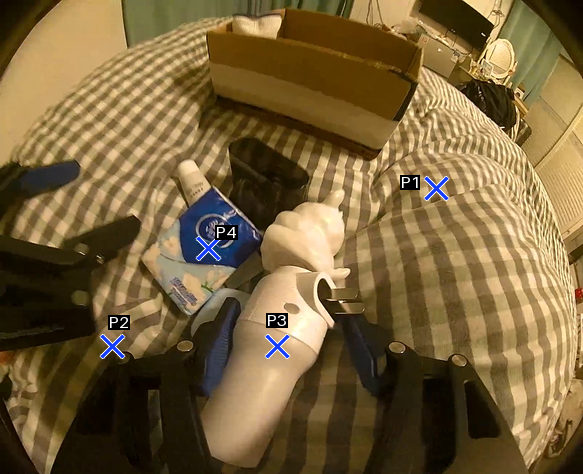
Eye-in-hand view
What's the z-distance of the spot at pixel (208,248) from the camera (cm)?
13.3

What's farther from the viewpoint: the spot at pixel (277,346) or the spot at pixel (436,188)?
spot at pixel (436,188)

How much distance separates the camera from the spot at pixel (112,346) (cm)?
10.0

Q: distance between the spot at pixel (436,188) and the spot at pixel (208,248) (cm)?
18.5

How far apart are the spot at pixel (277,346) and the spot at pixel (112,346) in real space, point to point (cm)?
11.5

